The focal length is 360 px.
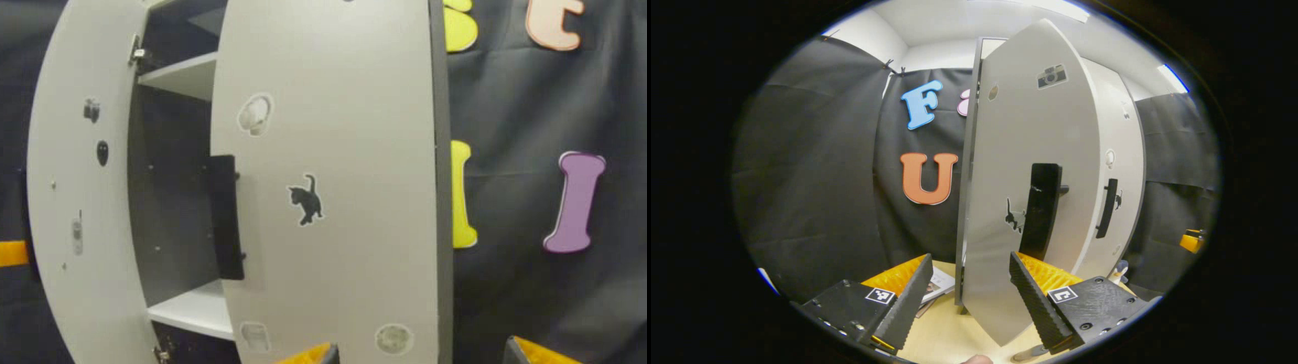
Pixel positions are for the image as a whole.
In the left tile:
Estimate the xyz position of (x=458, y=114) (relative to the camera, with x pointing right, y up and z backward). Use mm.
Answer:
(327, 198, -813)

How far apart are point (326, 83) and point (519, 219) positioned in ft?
2.123

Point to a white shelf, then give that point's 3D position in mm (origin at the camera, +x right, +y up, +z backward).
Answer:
(188,310), at (-231, -225, -511)

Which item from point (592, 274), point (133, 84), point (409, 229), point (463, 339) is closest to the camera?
point (409, 229)

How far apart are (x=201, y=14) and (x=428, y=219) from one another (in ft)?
1.939

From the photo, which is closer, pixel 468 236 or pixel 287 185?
pixel 287 185

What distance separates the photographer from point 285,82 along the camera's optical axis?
392 millimetres

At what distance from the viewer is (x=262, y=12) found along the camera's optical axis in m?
0.406

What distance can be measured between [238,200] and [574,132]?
30.58 inches

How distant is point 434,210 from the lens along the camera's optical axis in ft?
1.097

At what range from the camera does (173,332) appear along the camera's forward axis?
53.4 centimetres

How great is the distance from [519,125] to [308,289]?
0.684 m

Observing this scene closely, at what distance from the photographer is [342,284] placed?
0.369 metres

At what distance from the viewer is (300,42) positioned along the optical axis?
389 mm

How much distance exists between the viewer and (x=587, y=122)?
0.670 metres

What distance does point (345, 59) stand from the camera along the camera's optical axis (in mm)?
370

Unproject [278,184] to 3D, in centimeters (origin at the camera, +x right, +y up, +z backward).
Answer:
(-5.1, -0.3, -38.9)

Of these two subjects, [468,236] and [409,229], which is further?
[468,236]
